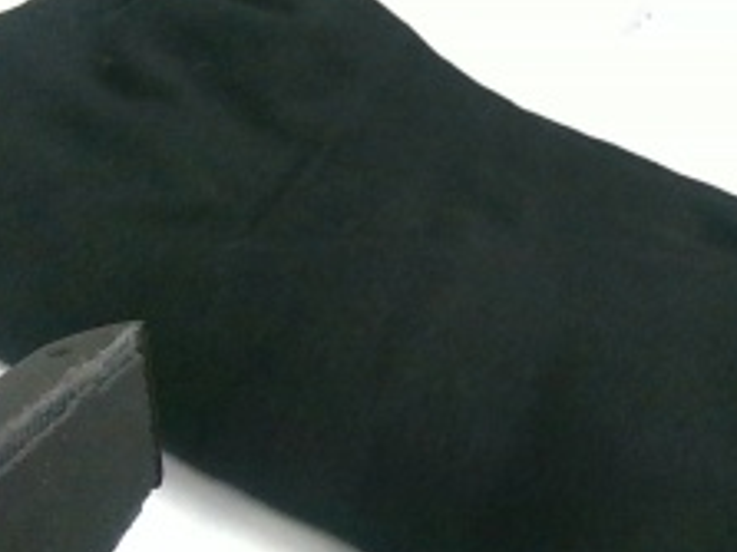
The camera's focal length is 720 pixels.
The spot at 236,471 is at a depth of eighteen centimetres.
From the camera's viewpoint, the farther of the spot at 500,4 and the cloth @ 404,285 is the spot at 500,4.
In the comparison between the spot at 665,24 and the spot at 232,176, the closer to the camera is the spot at 232,176.
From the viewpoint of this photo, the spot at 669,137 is twenty-seven centimetres away.
